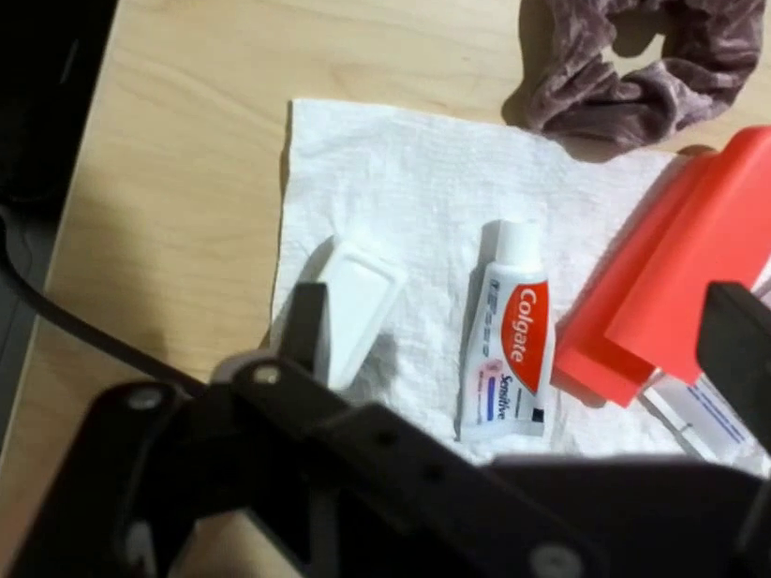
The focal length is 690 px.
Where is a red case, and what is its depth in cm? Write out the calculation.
Location: (695, 268)
Edge pixels: (601, 398), (766, 126)
Span in pixels = sqrt((766 - 601)**2 + (398 - 126)**2) = 318 px
Real span ~ 12.3 cm
Distance = focal length * real span / span in pixels = 690 * 12.3 / 318 = 26.7 cm
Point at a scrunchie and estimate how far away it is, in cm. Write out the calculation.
Location: (708, 16)
Edge pixels: (520, 11), (757, 65)
Span in pixels = sqrt((757 - 520)**2 + (65 - 11)**2) = 243 px
Real span ~ 9.6 cm
Distance = focal length * real span / span in pixels = 690 * 9.6 / 243 = 27.3 cm
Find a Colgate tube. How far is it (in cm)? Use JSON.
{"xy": [507, 353], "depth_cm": 27.7}
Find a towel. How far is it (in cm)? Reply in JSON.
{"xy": [424, 165], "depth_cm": 27.7}
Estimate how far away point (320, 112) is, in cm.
26.8
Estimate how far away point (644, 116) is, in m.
0.26
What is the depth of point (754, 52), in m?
0.27
